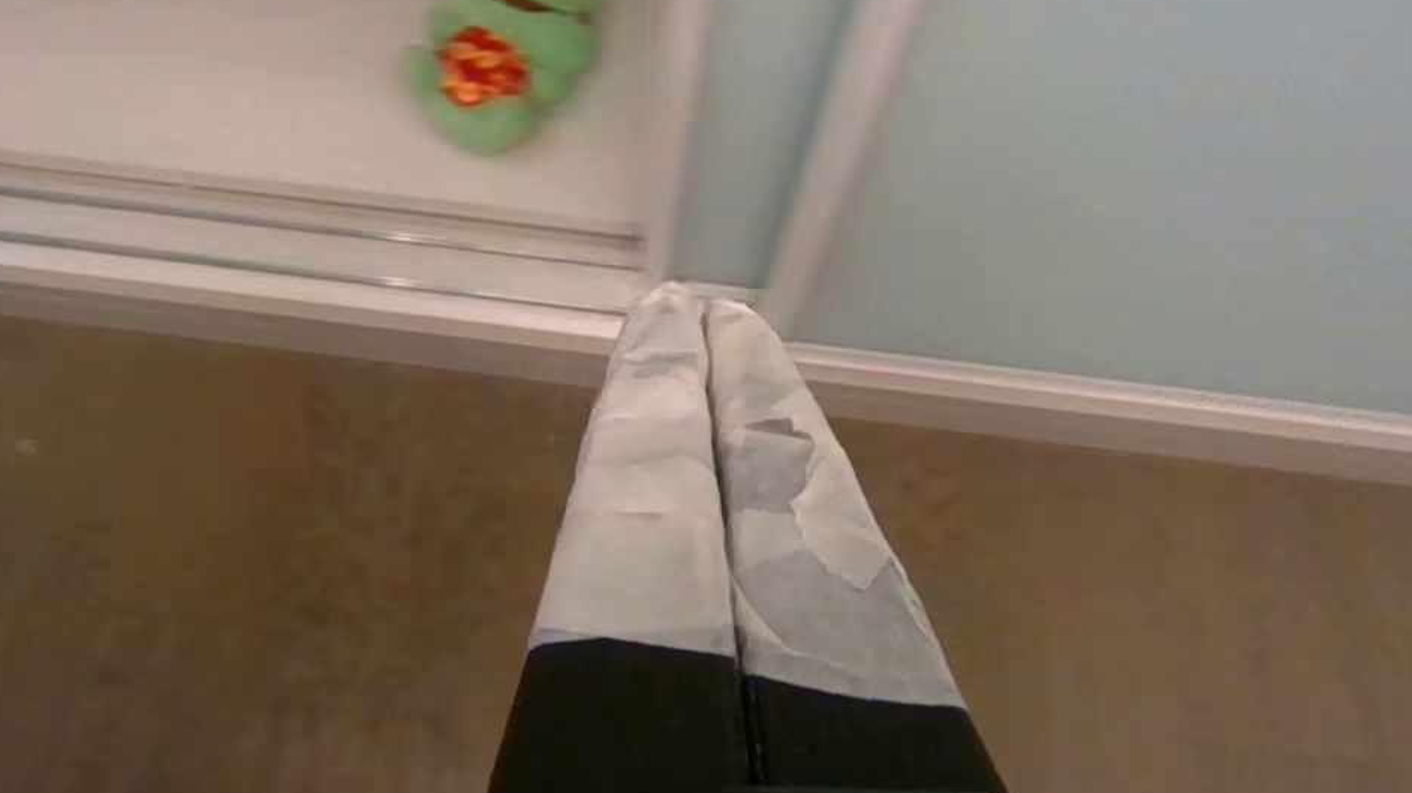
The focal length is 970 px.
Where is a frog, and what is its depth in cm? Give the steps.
Location: (505, 56)
Edges: (433, 7), (573, 89)
Span in the image = √((573 − 433)² + (89 − 7)²) = 162 px
True span ≈ 12.7 cm
Distance = focal length × true span / span in the image = 970 × 12.7 / 162 = 76.0 cm
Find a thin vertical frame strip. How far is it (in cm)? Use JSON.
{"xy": [878, 56], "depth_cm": 44.9}
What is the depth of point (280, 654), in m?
0.678
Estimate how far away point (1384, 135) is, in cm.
46.9
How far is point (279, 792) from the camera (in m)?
0.640
